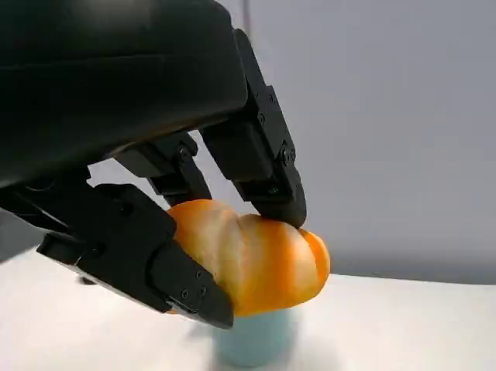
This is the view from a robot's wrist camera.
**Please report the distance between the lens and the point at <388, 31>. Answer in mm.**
323 millimetres.

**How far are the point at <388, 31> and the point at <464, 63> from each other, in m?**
The distance is about 0.083 metres.

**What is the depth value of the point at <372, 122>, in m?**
I'd estimate 0.357 metres.

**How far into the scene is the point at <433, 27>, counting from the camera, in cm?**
About 30.6 centimetres from the camera.

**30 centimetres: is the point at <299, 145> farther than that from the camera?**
Yes.

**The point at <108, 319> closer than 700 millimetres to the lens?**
Yes.

